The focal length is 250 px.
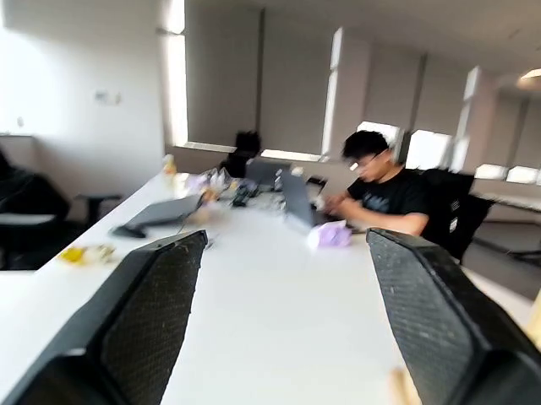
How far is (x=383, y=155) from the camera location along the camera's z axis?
4.056 feet

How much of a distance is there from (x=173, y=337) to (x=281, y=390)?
340mm

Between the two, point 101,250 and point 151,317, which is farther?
point 101,250

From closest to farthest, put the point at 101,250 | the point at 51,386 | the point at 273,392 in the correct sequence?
1. the point at 51,386
2. the point at 273,392
3. the point at 101,250

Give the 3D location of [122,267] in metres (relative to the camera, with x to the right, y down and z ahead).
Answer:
(-0.040, 0.012, 0.066)

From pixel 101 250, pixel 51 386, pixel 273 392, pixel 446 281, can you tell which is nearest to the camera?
pixel 51 386

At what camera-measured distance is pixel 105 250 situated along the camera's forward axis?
0.592m

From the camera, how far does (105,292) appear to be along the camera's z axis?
2.21 inches

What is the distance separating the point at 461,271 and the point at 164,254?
7.8cm

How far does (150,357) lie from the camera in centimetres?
6.1

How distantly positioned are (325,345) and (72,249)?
58.2 cm

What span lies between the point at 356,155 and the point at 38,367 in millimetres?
1312

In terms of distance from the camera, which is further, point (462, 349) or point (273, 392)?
point (273, 392)

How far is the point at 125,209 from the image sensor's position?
1024 millimetres

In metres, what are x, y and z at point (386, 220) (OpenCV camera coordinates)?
(0.476, 0.006, 1.145)

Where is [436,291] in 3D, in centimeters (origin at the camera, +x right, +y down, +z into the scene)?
(3.7, 1.7, 6.1)

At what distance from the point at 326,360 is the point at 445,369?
0.401 meters

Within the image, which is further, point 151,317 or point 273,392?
point 273,392

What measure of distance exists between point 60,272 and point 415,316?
2.265 feet

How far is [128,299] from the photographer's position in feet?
0.178

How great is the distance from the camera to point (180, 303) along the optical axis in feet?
0.253

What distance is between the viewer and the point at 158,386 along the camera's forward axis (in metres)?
0.064

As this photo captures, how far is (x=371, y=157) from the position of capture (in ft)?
3.998
